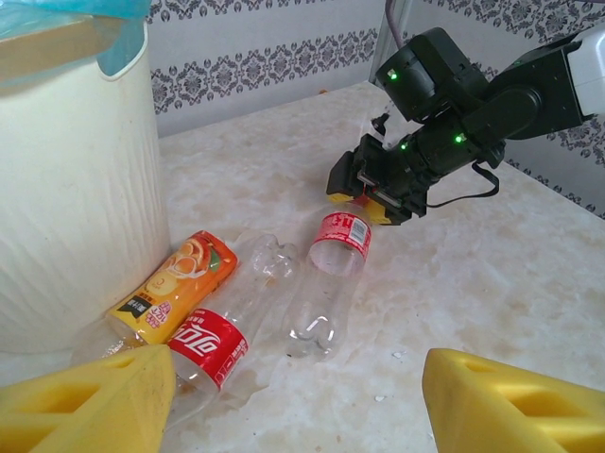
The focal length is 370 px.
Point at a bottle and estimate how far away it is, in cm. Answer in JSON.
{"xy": [314, 326], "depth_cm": 38.6}
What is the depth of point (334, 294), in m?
0.409
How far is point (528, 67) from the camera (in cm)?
27.8
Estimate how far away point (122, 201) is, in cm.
28.5
